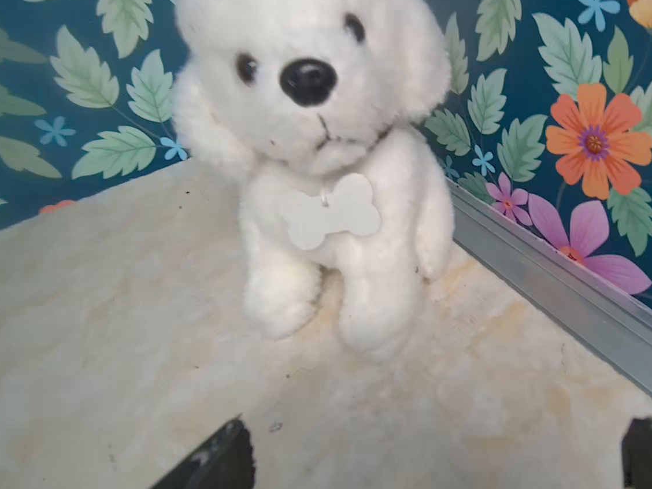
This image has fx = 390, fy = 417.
1. How far does the camera sit from the point at [124, 466] in centimetres?
25.4 cm
2. Is the separation between the white plush dog at [321, 121] and the camera under 10 cm?
no
3. Need the closer of the point at [396, 310] and the point at [111, 218] to the camera.
the point at [396, 310]
4. What's the depth to the point at [604, 65] in centimetres?
23.1 cm
5. Using depth, how far is the white plush dog at [321, 121] from the point at [27, 232] in centimetres?
40.0 cm
6. Estimate the real-world distance between the point at [396, 310] and the point at [124, 466]. Measure in centimetres.
16.7 cm
7. I'm checking: the point at [406, 269] further than 60 cm from the camera?
no
8. Is it the point at [539, 430] or the point at [27, 232] that's farther from the camera?
the point at [27, 232]
